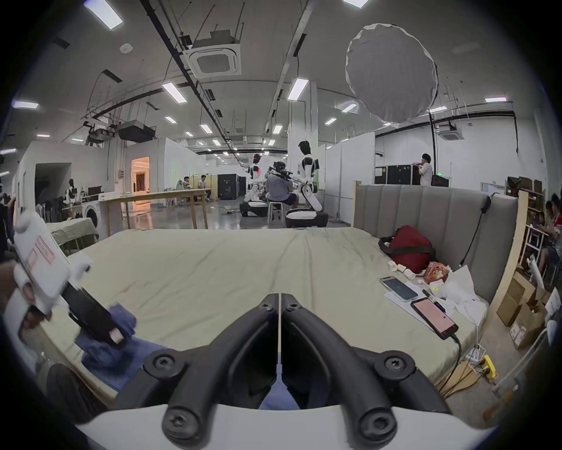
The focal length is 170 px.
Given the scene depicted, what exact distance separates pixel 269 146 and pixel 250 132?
125.2 centimetres

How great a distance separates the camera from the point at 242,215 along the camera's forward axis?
3.948 meters

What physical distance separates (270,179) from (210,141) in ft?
19.354

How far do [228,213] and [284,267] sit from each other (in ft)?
13.445

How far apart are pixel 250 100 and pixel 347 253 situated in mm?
7646

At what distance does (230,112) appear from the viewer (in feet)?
21.039

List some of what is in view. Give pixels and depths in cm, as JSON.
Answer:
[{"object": "table", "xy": [163, 194], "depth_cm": 167.6}]

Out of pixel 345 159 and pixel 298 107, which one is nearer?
pixel 345 159

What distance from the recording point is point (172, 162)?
5.871 meters

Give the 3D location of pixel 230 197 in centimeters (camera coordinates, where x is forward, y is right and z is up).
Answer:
(739.9, -232.9, 127.2)

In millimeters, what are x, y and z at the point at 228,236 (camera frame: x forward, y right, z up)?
(987, -324, -70)

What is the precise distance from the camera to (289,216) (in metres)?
2.687

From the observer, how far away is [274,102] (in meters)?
5.345

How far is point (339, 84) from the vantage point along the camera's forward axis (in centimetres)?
454.6

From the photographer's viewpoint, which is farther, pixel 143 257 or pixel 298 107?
pixel 298 107

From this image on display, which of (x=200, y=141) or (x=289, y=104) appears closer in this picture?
(x=289, y=104)

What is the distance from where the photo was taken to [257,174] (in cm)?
374.3

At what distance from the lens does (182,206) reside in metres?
5.918
